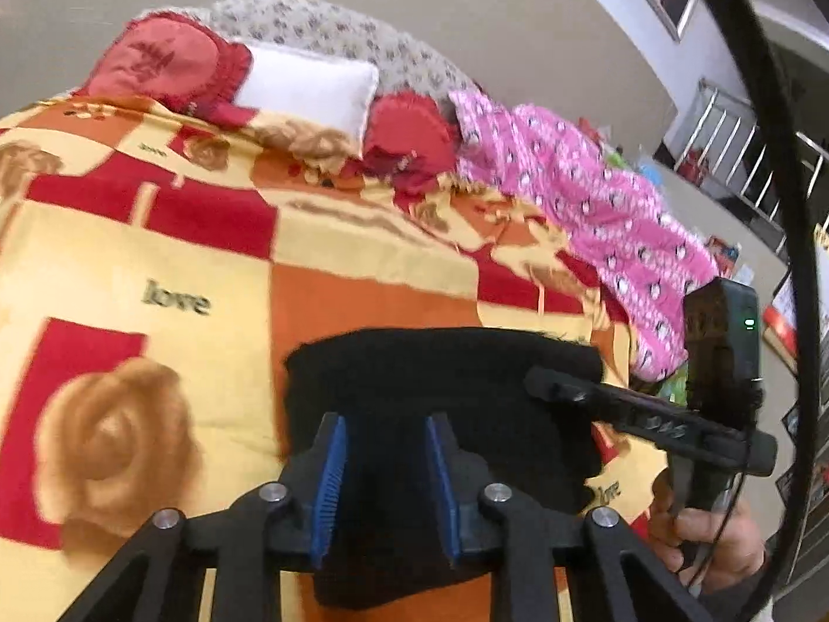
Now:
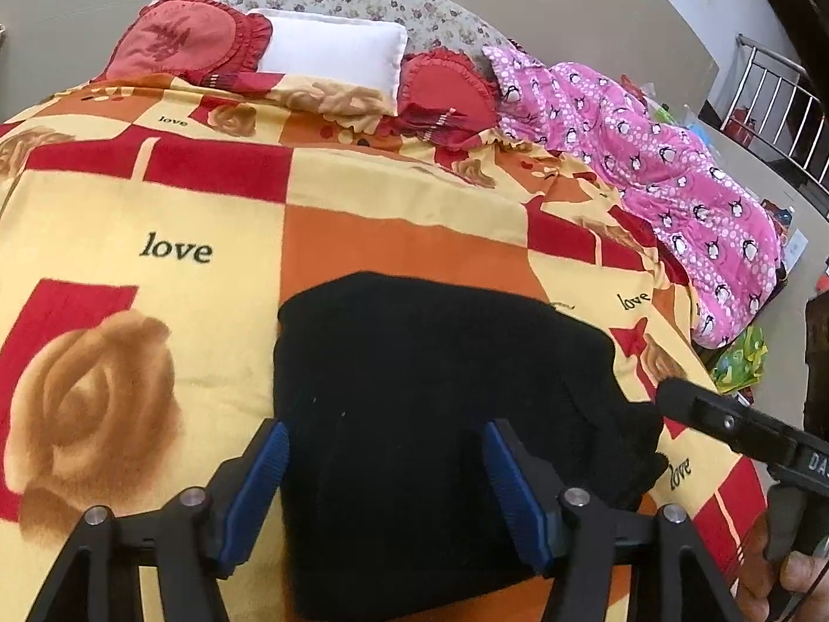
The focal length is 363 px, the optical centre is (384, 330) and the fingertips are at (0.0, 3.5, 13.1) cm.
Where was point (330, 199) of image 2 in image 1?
[311, 257]
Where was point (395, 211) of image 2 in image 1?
[366, 269]
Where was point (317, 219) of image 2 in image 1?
[300, 277]
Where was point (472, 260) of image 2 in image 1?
[431, 313]
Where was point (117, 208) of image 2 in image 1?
[117, 252]
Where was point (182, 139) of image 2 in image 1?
[169, 179]
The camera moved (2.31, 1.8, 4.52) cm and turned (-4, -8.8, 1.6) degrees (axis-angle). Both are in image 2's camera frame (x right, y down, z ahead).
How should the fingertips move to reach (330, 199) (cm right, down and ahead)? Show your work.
Same point in image 1: (311, 257)
Lens distortion: small
Corrected for the turn = (311, 257) rotated by (4, 8.8, -1.6) degrees = (365, 233)
Parallax in x = 365 - 330 = 35 px
Pixels from centre = 365 - 384 = -19 px
Depth = (focal length * move right - pixels from centre * move ahead) / parallax = (363 * 2.31 - (-19) * 4.52) / 35 = (838.53 - (-85.88)) / 35 = 924.41 / 35 = 26.4 cm
Right of the camera ~ -4.1 cm
Down from the camera ~ -10.0 cm
Offset = (right, down, depth) - fingertips = (-4.1, -10.0, 26.4) - (0.0, 3.5, 13.1) = (-4.1, -13.5, 13.3) cm
Is that point where the fingertips would close? no
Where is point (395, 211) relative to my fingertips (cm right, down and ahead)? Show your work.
Same point in image 1: (366, 269)
Lens distortion: too large to triangulate
Depth by eye ~ 29.0 cm
Right of the camera ~ 0.9 cm
Down from the camera ~ -9.9 cm
Offset = (right, down, depth) - fingertips = (0.9, -9.9, 29.0) - (0.0, 3.5, 13.1) = (0.9, -13.4, 15.9) cm
Is that point where the fingertips would close? no
